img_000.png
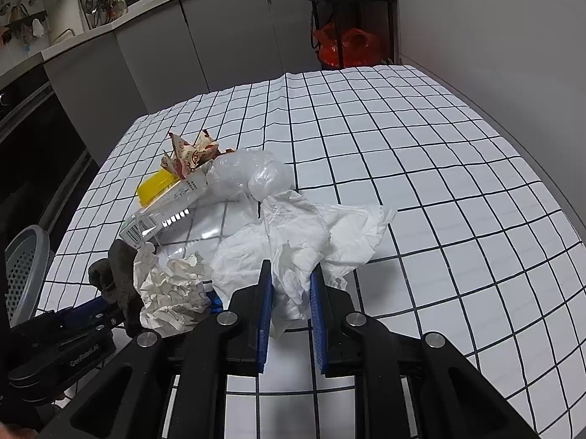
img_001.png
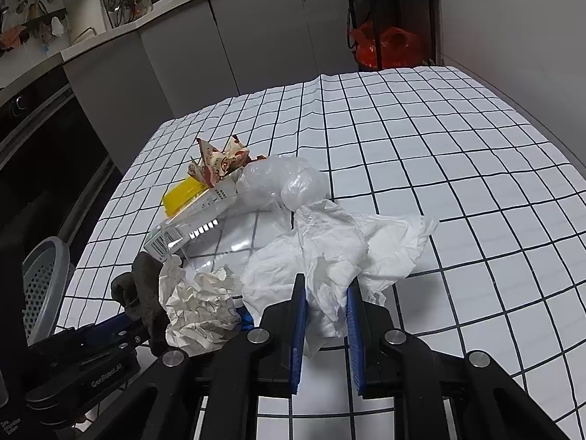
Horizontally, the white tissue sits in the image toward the left.
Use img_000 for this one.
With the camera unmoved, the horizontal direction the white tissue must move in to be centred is right.
